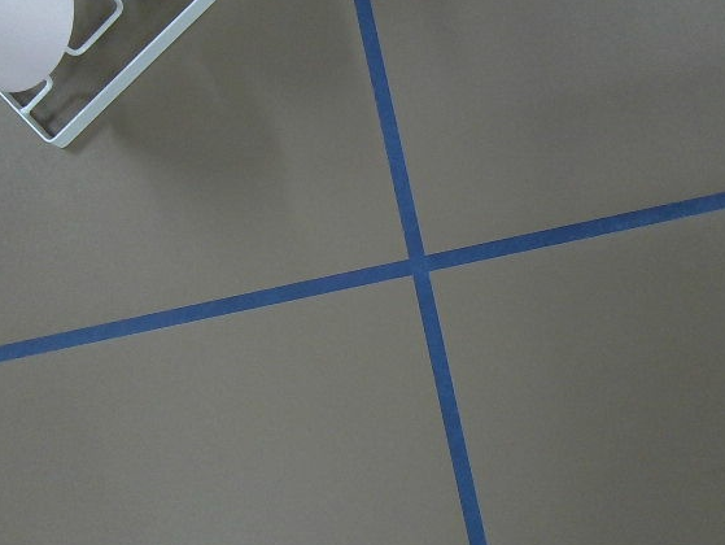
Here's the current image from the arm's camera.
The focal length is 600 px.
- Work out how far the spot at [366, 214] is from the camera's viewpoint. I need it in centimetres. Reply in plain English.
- The z-distance from the camera to the spot at [366, 214] is 36.8 cm.
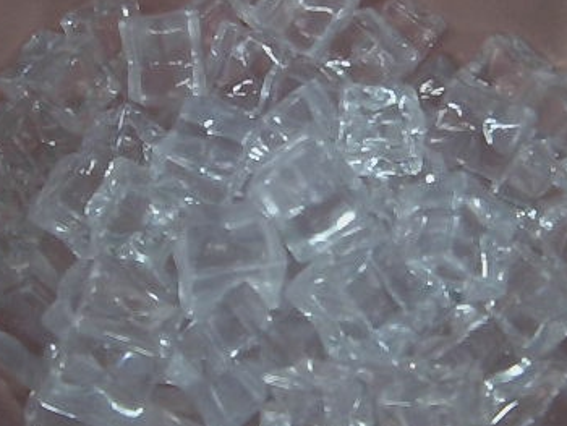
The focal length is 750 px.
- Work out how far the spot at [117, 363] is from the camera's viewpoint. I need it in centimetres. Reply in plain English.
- The z-distance from the camera to the spot at [117, 363] is 17.0 cm.
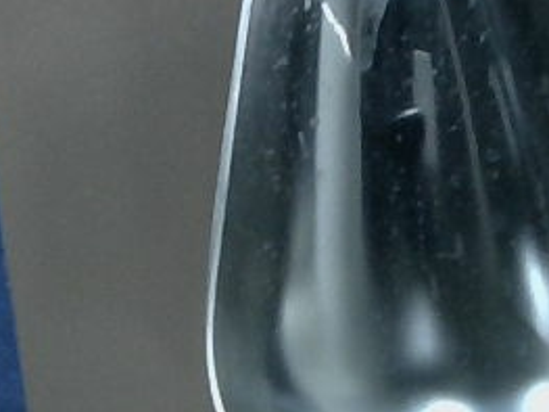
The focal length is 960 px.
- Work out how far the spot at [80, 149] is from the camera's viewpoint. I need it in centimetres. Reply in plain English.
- The z-distance from the camera to the spot at [80, 149] is 25.6 cm.
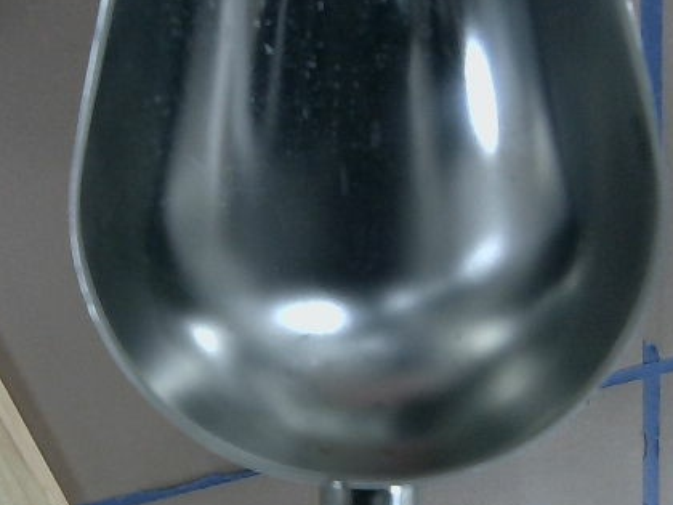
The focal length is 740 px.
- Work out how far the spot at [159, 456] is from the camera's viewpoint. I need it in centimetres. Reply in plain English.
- The z-distance from the camera to the spot at [159, 456] is 40.2 cm.
